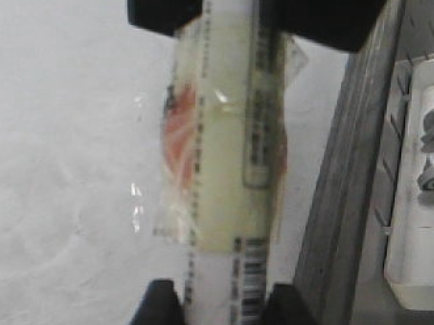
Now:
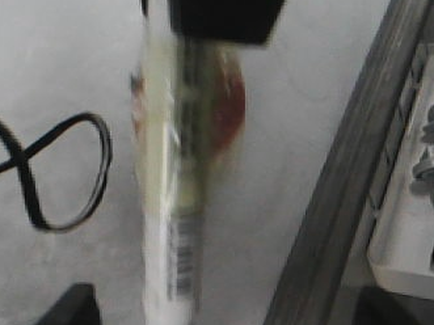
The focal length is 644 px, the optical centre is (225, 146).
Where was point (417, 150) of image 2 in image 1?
[419, 161]
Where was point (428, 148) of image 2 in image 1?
[429, 157]
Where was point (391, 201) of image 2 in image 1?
[400, 216]
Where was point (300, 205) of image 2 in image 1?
[299, 220]
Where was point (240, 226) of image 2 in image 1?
hidden
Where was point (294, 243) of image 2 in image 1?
[297, 261]
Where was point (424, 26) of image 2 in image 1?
[401, 26]
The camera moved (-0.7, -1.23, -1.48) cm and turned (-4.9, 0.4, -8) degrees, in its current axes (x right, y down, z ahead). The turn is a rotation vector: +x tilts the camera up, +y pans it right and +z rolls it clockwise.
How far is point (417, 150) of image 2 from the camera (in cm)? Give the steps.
Match in image 1: (419, 161)
Lens distortion: small
Corrected for the turn = (419, 161) rotated by (4.9, -0.4, 8) degrees = (414, 133)
Parallax in y = 133 - 150 = -17 px
Pixels from centre = 133 - 146 = -13 px
Depth = (focal length * move down - pixels from centre * move ahead) / parallax = (644 * (-1.23) - (-13) * (-1.48)) / (-17) = (-792.12 - 19.24) / (-17) = -811.36 / (-17) = 47.7 cm
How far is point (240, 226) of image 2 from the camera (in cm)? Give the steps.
Match in image 1: hidden, so can't triangulate
Depth by eye: about 23.7 cm
